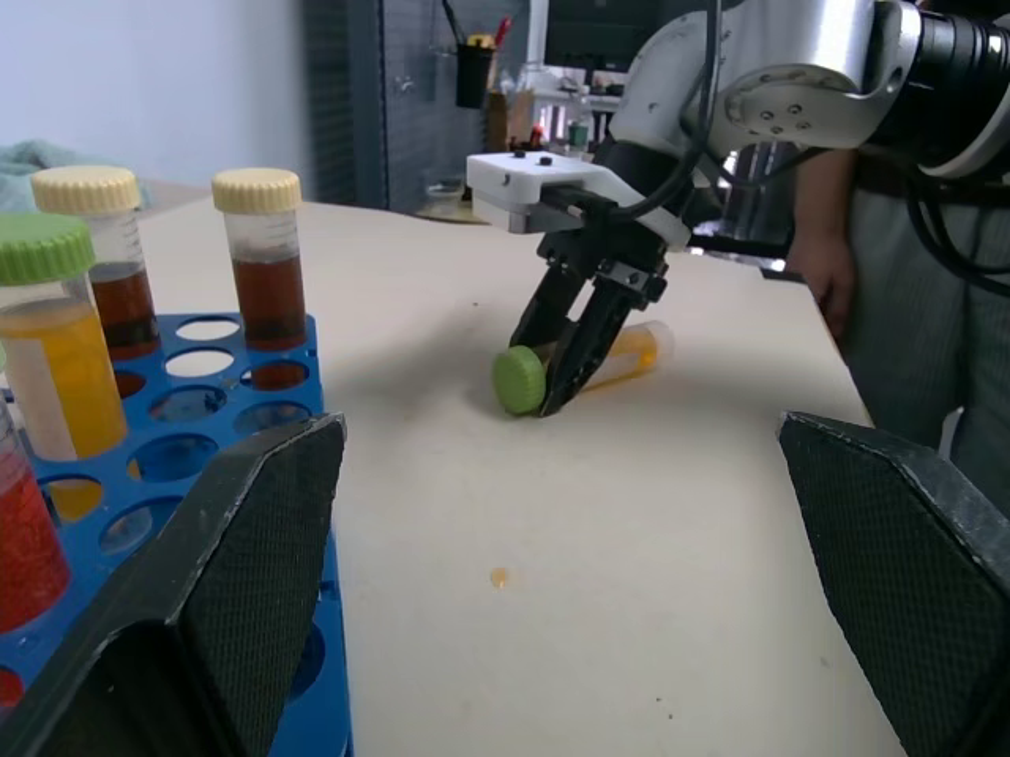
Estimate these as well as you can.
[request] what length is the cream cap @ [243, 190]
Measure in inches.
[reply] It measures roughly 1.3 in.
[request] Distance of the cream cap @ [243, 190] from the lens, in inches?
[reply] It's roughly 9.5 in from the lens.
